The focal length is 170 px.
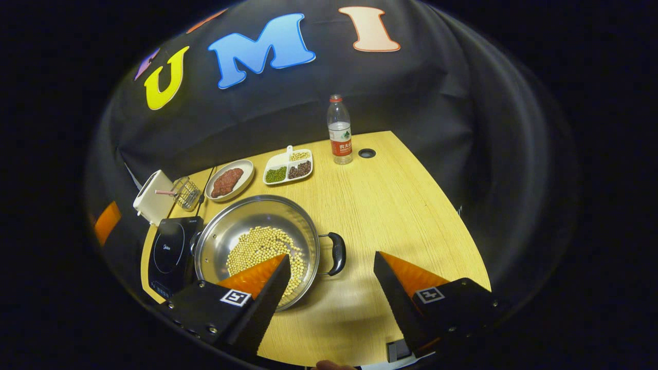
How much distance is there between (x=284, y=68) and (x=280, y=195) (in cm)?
45.0

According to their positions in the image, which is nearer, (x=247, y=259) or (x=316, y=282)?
(x=316, y=282)

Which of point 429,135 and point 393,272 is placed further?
point 429,135

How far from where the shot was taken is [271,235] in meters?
0.318

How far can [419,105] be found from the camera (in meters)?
0.466

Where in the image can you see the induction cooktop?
[169,248]

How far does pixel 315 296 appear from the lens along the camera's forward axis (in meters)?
0.223

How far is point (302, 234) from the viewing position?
0.292 m

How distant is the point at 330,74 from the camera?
40.2cm

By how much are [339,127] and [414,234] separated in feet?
1.089

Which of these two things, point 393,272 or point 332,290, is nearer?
point 393,272

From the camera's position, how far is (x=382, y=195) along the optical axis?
14.52 inches

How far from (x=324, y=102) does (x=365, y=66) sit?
0.672 ft

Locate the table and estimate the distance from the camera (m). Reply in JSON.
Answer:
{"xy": [390, 206], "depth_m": 0.342}

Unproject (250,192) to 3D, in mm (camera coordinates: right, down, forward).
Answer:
(-245, 12, 461)

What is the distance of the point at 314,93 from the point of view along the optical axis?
1.483ft

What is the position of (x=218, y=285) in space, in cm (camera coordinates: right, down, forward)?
(-6.8, 6.7, 6.5)

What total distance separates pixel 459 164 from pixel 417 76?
0.434 metres

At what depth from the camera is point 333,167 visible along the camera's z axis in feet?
1.562
